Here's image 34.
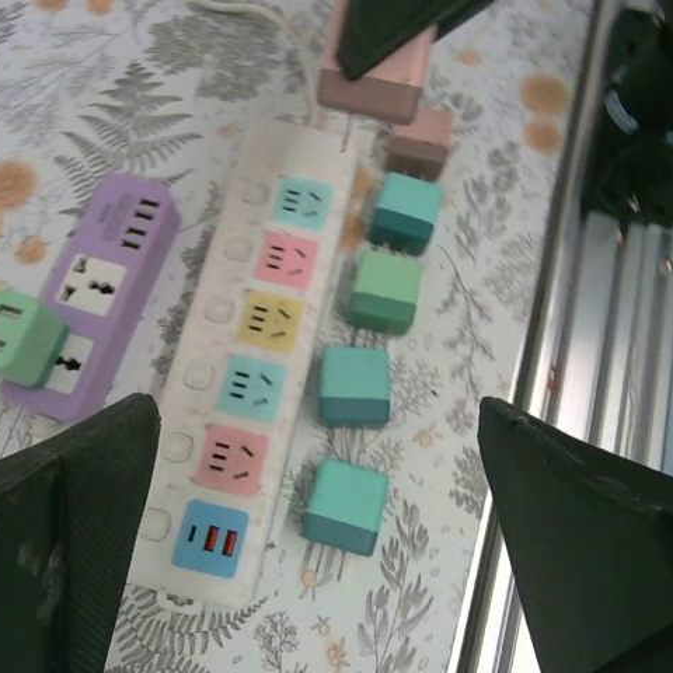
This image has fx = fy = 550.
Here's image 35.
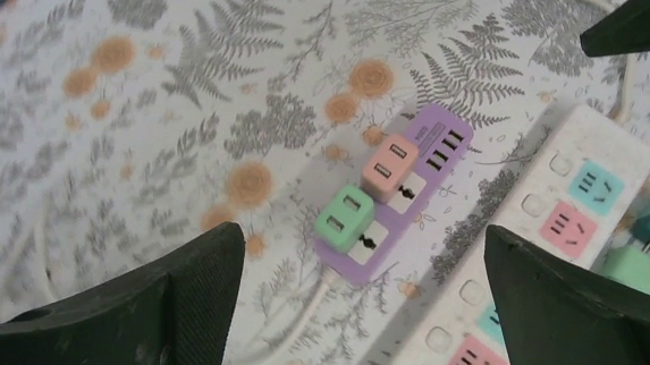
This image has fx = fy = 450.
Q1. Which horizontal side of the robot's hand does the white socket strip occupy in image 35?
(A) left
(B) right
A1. B

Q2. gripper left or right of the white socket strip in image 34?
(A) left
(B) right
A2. B

